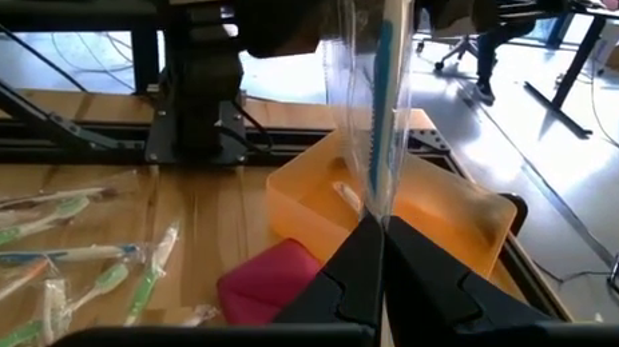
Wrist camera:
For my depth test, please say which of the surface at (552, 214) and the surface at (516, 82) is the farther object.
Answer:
The surface at (516, 82)
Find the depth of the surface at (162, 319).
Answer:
41 centimetres
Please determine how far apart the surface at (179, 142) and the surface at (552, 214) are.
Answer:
202 centimetres
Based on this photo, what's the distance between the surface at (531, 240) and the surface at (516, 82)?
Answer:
199 centimetres
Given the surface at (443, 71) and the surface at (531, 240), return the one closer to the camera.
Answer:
The surface at (531, 240)
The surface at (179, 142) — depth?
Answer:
58 centimetres
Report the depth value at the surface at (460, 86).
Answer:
324 centimetres
